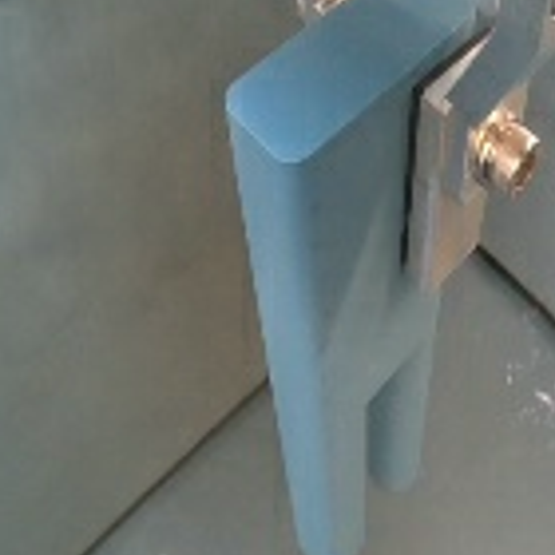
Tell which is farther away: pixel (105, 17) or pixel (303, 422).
pixel (105, 17)
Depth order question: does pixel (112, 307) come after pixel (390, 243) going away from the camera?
yes
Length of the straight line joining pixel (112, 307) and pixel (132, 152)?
It's about 6.6 cm.
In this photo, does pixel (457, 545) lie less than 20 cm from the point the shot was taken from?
no
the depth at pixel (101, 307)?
Approximately 35.6 cm.
